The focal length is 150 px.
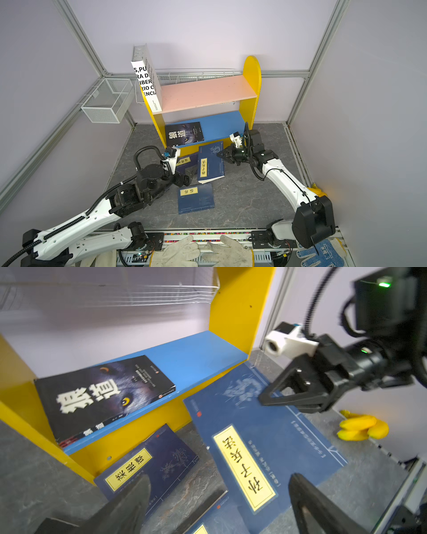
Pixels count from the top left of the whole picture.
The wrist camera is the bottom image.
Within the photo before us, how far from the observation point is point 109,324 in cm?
47.9

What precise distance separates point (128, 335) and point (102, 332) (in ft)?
0.235

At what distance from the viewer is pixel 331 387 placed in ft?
0.571

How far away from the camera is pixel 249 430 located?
203 mm

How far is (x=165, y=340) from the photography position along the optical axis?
606 millimetres

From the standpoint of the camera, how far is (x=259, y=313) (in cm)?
41.6

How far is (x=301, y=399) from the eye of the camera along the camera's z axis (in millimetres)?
192

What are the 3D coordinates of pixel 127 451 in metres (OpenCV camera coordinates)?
(-0.224, 0.125, 0.378)

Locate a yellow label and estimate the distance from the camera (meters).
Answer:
(244, 468), 0.183 meters

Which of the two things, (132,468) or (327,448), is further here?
(132,468)

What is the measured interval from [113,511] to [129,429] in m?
0.404

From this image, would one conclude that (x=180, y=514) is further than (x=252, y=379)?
Yes

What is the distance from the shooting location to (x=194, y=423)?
224 millimetres

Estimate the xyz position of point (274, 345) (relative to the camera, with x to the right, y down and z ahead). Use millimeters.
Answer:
(102, -86, 262)

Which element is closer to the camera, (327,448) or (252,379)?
(327,448)

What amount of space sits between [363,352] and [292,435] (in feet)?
0.431

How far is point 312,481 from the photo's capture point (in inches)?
6.42

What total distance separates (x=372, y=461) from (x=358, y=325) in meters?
0.474
